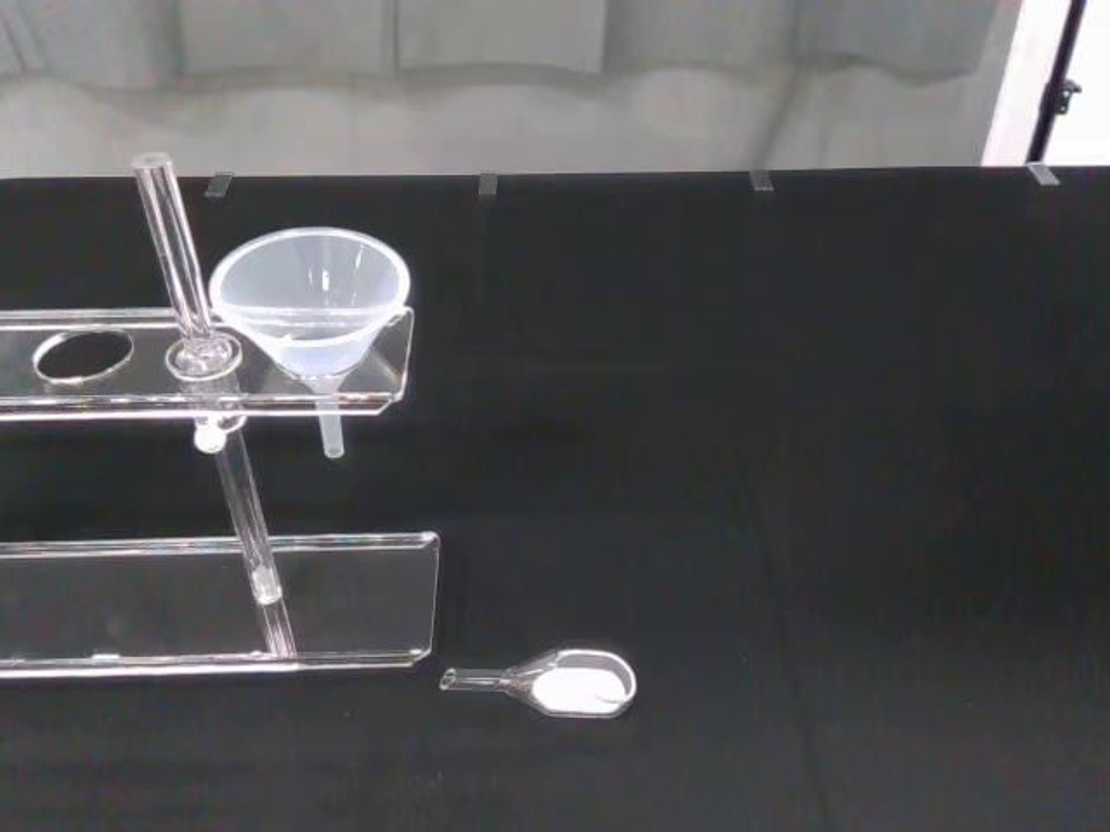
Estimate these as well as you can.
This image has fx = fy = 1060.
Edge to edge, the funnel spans 3.0 inches.
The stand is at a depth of 25.1 inches.
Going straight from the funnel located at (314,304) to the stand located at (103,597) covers 10.0 inches.
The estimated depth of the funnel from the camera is 20.3 inches.
